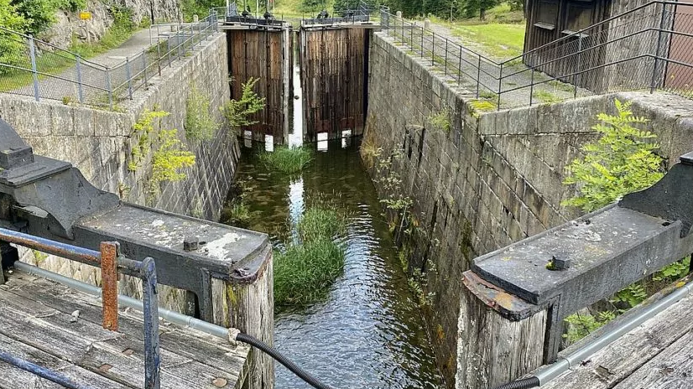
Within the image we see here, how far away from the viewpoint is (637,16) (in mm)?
10851

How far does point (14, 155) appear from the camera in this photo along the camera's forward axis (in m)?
3.03

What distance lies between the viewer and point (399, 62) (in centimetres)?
1649

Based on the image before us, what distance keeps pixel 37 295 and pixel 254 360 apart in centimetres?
140

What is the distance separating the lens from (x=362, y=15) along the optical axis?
77.6 ft

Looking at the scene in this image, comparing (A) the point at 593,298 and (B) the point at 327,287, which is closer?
(A) the point at 593,298

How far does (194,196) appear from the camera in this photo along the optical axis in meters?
12.6

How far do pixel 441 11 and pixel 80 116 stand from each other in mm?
33665

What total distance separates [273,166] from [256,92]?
4.10m

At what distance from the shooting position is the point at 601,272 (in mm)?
2842

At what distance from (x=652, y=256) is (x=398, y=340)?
6851mm

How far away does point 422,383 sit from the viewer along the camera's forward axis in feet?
28.2

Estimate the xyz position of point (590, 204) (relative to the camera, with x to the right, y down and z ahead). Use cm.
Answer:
(206, 9, 519)

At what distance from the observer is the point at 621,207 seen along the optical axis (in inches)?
137

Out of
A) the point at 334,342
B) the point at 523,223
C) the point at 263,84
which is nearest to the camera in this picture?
the point at 523,223

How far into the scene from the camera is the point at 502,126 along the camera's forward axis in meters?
8.53

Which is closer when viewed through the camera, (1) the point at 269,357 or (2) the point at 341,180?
(1) the point at 269,357

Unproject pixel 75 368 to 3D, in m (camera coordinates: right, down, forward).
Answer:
(-1.29, 0.82, 2.84)

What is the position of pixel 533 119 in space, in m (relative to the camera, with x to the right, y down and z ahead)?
(2.32, -0.94, 7.60)

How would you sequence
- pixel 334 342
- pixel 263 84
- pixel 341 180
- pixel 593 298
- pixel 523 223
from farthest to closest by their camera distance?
pixel 263 84
pixel 341 180
pixel 334 342
pixel 523 223
pixel 593 298

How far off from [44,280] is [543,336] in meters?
2.89

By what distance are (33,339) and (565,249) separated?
8.83 ft

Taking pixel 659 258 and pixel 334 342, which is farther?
pixel 334 342
